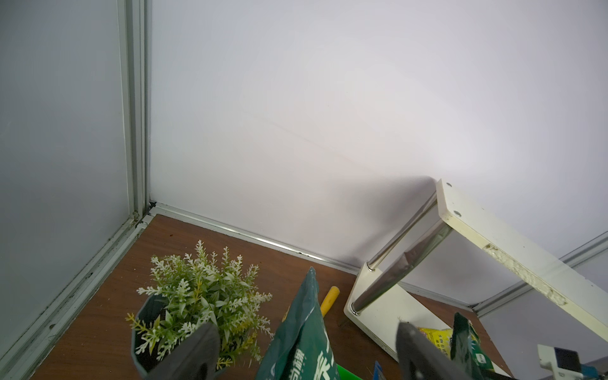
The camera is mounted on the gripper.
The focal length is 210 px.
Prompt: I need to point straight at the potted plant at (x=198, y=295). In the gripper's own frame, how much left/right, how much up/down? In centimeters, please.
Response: Go 11.8 cm to the left and 10.8 cm down.

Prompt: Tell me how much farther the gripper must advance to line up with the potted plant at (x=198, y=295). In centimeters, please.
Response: About 10.6 cm.

